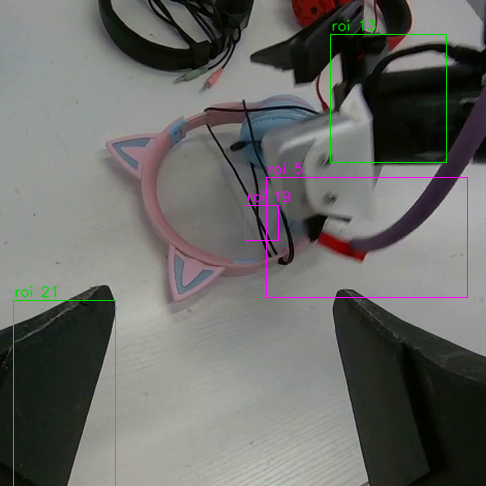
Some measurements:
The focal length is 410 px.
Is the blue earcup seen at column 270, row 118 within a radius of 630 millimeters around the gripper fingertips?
Yes.
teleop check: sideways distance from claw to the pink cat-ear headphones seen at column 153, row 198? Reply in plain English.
The TCP must translate sideways to align with the pink cat-ear headphones seen at column 153, row 198, by 74 millimeters left.
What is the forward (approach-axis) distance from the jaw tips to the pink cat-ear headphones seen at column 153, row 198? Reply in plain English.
Along the tool axis, the pink cat-ear headphones seen at column 153, row 198 sits beyond the tool tip by 198 millimeters.
